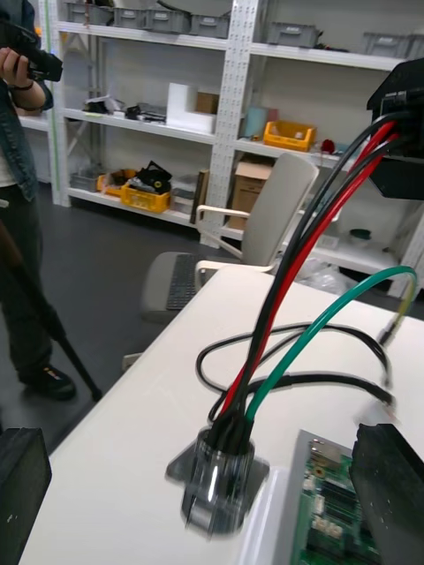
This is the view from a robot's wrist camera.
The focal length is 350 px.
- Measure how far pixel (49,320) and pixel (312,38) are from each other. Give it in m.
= 2.11
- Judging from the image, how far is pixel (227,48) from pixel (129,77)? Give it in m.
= 1.05
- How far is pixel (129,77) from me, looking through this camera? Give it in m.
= 2.83
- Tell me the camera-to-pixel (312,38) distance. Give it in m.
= 1.98
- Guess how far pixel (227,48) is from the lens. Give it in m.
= 2.16
